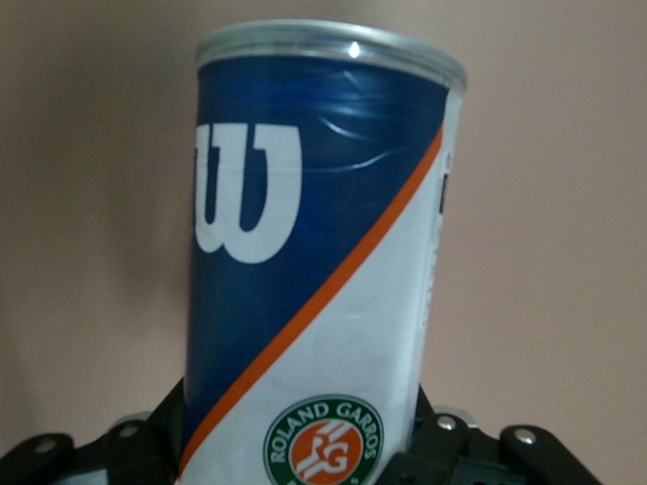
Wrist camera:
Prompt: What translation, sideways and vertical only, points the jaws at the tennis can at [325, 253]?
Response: right by 1.0 centimeters; up by 6.6 centimeters

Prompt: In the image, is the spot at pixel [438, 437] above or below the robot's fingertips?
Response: below

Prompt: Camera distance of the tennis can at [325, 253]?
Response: 8.8 centimeters

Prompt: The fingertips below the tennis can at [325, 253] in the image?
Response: yes

